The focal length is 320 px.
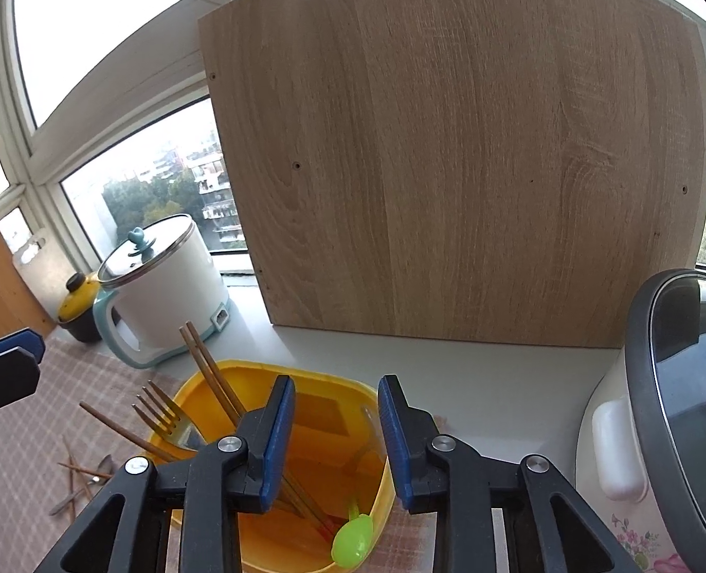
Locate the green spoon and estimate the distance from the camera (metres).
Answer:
(354, 536), 0.101 metres

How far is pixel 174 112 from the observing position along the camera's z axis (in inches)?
14.94

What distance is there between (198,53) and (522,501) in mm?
451

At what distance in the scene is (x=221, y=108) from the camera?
0.278 m

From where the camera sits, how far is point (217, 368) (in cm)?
18.6

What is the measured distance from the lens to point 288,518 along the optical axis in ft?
0.703

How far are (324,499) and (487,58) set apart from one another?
40.0 cm

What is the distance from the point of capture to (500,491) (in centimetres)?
6.3

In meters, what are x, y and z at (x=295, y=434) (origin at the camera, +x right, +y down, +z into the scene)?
(-0.046, 0.120, 0.235)

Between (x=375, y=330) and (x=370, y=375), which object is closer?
(x=370, y=375)

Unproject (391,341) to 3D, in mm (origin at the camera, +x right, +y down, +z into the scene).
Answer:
(45, 65, 370)

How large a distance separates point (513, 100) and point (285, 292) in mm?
326

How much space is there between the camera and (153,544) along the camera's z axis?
1.73 inches

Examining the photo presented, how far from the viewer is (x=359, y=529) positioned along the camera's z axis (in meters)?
0.104

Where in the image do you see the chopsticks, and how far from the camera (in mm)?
(212, 372), 184 mm

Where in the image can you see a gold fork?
(163,408)

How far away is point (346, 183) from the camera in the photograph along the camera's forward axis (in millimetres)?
292

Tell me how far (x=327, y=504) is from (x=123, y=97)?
1.877ft

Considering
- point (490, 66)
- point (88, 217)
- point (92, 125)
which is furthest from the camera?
point (88, 217)

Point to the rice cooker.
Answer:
(676, 423)
